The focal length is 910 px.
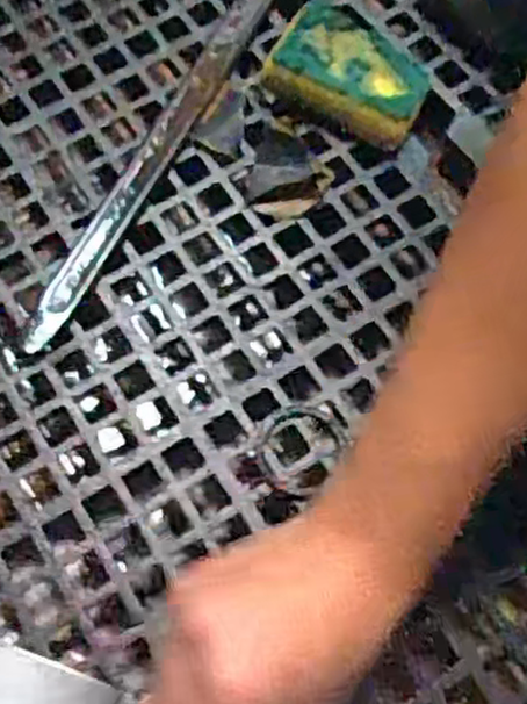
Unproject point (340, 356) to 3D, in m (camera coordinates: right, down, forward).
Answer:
(0.043, 0.002, 0.527)

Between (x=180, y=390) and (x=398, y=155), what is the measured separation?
20.1 centimetres

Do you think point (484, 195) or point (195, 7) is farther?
point (195, 7)

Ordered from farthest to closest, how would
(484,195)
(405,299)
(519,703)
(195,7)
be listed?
(195,7) → (405,299) → (519,703) → (484,195)

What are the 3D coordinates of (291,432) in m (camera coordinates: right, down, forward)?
(0.014, 0.043, 0.505)

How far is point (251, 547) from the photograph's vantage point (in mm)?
398

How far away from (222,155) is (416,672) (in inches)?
12.17

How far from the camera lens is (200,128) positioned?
0.56 metres

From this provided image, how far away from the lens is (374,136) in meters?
0.56

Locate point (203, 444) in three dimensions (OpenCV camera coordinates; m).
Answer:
(-0.033, 0.050, 0.501)

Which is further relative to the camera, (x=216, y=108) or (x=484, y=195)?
(x=216, y=108)

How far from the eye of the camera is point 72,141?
560 millimetres

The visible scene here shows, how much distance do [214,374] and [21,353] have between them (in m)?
0.11

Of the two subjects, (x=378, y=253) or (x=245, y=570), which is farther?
(x=378, y=253)

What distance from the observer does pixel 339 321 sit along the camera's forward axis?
532 mm

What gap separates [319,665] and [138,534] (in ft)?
0.48

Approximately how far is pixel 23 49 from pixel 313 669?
426 mm

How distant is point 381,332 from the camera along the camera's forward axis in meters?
0.53

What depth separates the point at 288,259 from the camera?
21.54 inches

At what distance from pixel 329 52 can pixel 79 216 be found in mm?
187

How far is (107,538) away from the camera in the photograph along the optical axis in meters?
0.48

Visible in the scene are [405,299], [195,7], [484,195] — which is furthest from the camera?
[195,7]

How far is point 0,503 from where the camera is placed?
481 millimetres
